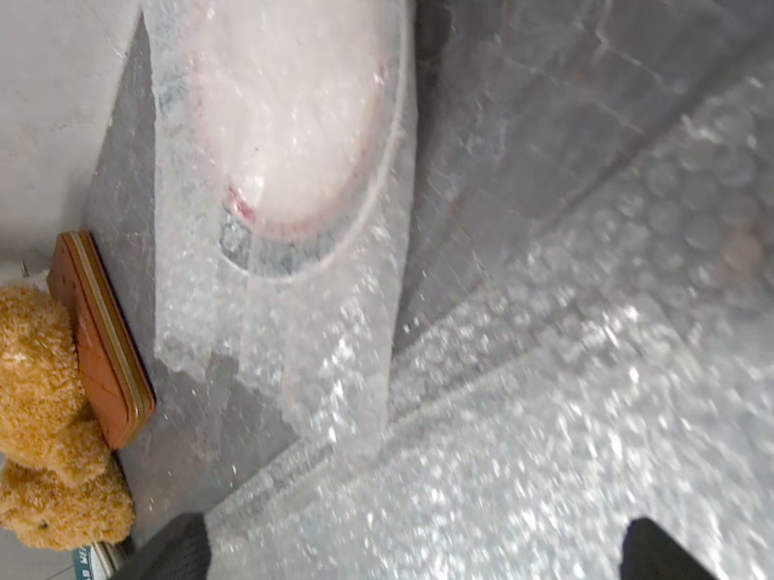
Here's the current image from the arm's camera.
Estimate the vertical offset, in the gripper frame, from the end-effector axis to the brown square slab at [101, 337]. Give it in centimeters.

down by 15.2 centimeters

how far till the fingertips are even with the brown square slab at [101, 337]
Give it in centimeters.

29.0 centimeters

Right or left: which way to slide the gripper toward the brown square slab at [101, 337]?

left

